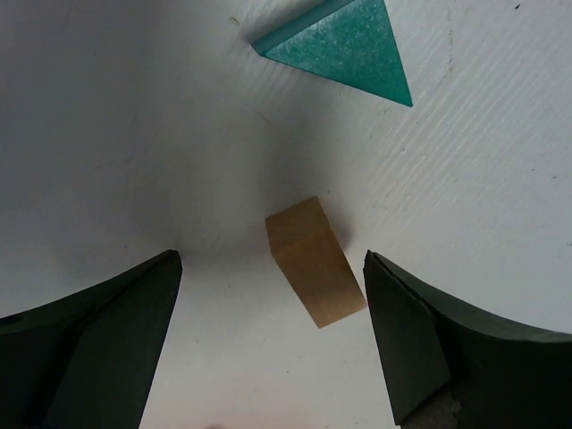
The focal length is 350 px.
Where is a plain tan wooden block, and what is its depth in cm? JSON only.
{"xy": [307, 250], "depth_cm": 13.1}
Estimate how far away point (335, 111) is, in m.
0.128
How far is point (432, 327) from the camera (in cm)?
7.9
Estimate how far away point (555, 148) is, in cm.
15.5
